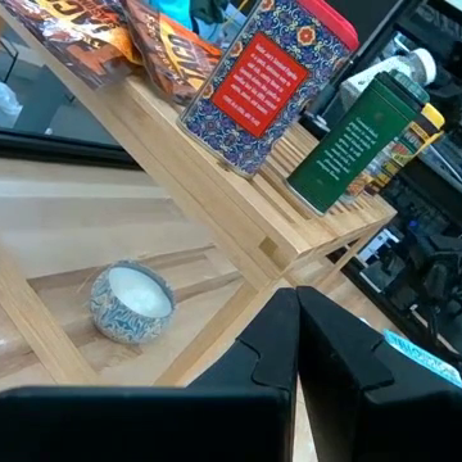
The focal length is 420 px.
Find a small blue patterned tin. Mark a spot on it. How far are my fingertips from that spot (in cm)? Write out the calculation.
Where the fingertips would meet: at (287, 308), depth: about 11.0 cm
Small blue patterned tin: at (286, 53), depth: about 18.7 cm
Ahead = object depth - fingertip depth = 18.7 - 11.0 = 7.7 cm
Right of the fingertips: about 0.7 cm
Down from the fingertips: about -10.1 cm
Distance = sqrt(ahead^2 + right^2 + down^2) = sqrt(7.7^2 + 0.7^2 + (-10.1)^2) = 12.7 cm
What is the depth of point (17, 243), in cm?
31.8
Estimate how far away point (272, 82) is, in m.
0.190
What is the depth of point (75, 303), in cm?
30.8
